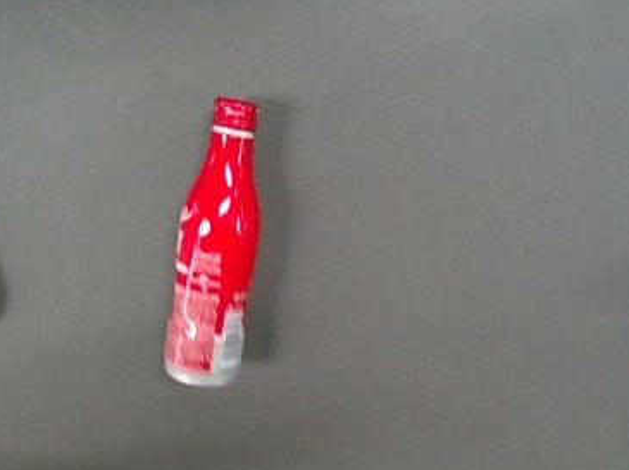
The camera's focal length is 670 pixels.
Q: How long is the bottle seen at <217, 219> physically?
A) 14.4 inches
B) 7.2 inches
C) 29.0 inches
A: B
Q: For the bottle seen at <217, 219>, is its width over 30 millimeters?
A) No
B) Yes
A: B
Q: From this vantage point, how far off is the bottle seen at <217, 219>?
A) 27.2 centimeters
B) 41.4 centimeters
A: B
